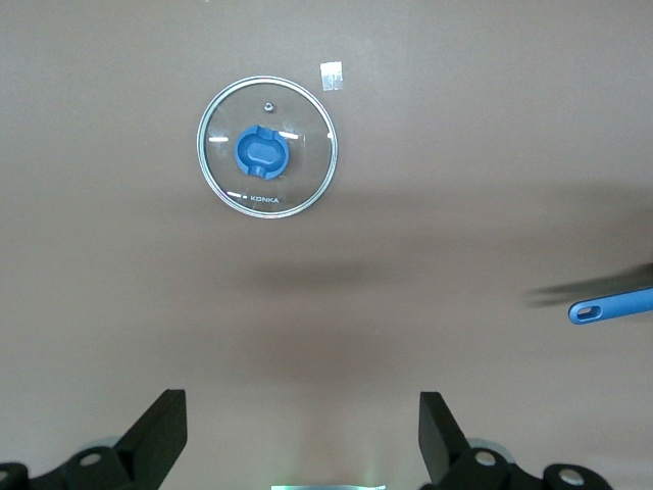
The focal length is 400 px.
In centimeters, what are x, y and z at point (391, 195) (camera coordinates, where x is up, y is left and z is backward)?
(7.0, -7.9, -51.1)

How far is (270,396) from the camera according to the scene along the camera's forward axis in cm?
60.4

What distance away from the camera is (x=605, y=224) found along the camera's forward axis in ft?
1.742

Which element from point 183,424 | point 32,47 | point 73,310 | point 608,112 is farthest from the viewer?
point 73,310

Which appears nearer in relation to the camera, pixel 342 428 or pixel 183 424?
pixel 183 424

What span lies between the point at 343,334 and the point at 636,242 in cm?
42.6

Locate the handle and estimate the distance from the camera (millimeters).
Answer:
[611, 307], 476 millimeters

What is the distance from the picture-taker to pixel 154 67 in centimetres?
45.5

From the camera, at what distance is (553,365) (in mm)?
600

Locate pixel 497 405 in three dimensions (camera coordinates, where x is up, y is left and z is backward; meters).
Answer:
(-0.247, -0.265, -0.620)

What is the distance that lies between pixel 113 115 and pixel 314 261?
1.000ft

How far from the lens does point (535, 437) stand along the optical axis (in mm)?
642

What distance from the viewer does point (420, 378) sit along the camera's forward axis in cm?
60.0

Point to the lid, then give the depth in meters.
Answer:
(266, 146), 0.451 meters

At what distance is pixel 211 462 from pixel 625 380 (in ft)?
2.206

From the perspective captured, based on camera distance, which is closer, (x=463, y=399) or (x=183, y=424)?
(x=183, y=424)

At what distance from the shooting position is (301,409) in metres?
0.613

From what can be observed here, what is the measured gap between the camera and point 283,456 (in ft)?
2.107

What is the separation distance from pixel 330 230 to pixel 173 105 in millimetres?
243
